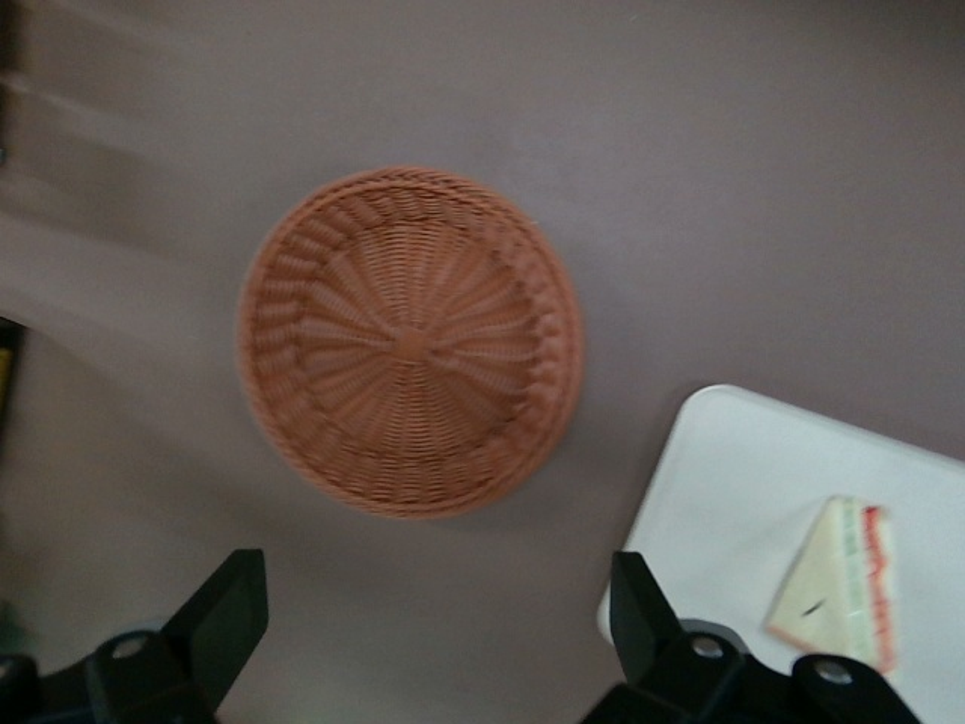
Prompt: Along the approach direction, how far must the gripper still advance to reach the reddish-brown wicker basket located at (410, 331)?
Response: About 36.9 cm.

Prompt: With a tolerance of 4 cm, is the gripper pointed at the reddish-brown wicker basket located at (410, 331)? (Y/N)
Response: N.

